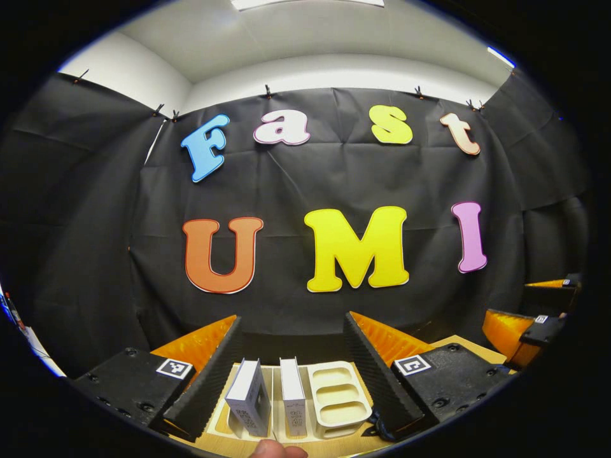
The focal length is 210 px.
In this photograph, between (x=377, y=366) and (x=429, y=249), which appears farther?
(x=429, y=249)

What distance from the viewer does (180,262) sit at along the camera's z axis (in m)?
0.612

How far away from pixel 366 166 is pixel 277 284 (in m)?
0.518

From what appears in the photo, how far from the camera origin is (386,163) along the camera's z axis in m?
0.617

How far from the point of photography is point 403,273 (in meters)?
0.569

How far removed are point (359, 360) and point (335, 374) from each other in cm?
34.2

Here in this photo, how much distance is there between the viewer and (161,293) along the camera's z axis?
57.7cm

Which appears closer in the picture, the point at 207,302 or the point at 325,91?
the point at 207,302

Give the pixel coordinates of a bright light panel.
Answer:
(252, 2)

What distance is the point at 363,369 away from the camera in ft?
0.298

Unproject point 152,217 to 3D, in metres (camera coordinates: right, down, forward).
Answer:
(-0.601, -0.056, 0.631)

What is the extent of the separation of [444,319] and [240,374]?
2.338ft

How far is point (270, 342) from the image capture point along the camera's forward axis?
0.563m

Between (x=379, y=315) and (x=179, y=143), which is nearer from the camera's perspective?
(x=379, y=315)

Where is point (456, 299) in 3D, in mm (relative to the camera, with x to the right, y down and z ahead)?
(566, 291, 549)

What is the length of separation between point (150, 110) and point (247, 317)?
1.246 m

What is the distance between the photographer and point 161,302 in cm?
57.3

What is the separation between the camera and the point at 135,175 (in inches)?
25.01
